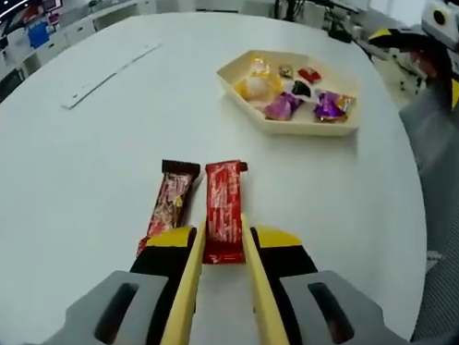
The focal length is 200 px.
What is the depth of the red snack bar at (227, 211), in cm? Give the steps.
True size ≈ 2.5 cm
Edge pixels: (206, 211), (240, 212)
Size in pixels = √((240 − 206)² + (212 − 211)²) = 34 px
Distance from the camera = focal length × true size ÷ size in pixels = 200 × 2.5 ÷ 34 = 14.7 cm
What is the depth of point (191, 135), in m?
0.225
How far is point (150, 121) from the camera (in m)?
0.244
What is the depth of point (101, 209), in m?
0.161
